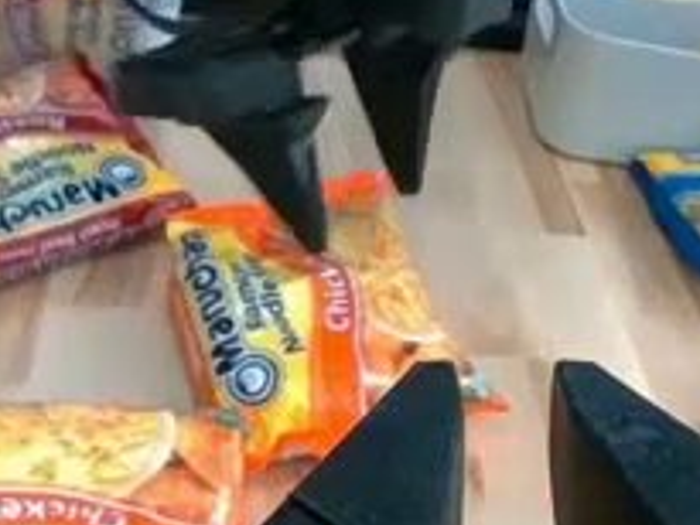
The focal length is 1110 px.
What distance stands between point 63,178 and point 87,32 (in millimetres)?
102

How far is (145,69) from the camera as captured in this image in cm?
37.6

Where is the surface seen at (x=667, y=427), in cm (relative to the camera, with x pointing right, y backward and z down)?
(2.5, -8.8, 1.3)

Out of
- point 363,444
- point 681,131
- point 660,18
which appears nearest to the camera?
point 363,444

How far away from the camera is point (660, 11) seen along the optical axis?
2.302 ft

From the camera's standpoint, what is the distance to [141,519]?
355mm

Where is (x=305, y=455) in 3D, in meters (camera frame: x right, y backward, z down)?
(-0.016, -0.418, 0.071)

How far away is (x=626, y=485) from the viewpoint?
77 mm

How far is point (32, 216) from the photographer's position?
470 millimetres

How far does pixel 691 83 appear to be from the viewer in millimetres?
592

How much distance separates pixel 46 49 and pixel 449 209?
0.705ft

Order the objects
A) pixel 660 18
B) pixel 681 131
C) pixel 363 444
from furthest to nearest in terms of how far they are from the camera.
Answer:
1. pixel 660 18
2. pixel 681 131
3. pixel 363 444

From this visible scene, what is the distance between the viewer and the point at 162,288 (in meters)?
0.486

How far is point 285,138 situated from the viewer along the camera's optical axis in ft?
1.335

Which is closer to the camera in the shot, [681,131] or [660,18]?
[681,131]

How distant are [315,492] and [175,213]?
1.418 feet

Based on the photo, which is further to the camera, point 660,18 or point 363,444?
point 660,18

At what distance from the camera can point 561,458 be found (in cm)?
9.4

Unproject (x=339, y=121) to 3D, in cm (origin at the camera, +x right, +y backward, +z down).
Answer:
(-0.5, -62.3, -7.9)

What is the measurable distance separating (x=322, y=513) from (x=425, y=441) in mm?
14

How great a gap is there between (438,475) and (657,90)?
1.808 feet

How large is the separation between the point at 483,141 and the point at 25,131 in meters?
0.256
